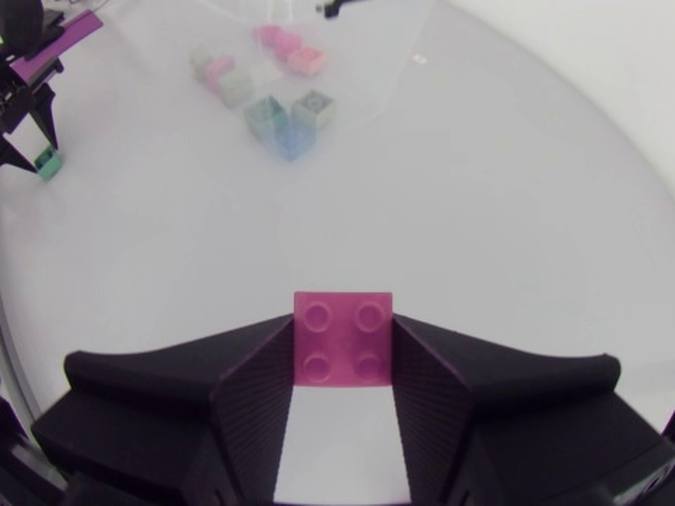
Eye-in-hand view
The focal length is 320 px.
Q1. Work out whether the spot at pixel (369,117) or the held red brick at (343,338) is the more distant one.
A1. the spot at pixel (369,117)

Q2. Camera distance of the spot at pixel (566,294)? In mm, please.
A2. 257 millimeters

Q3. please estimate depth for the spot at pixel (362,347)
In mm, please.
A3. 101 millimeters

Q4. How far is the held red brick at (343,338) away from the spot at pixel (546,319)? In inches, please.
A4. 9.5 inches

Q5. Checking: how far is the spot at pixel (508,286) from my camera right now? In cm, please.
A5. 25.7 centimeters

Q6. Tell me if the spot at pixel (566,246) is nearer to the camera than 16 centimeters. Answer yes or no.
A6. no

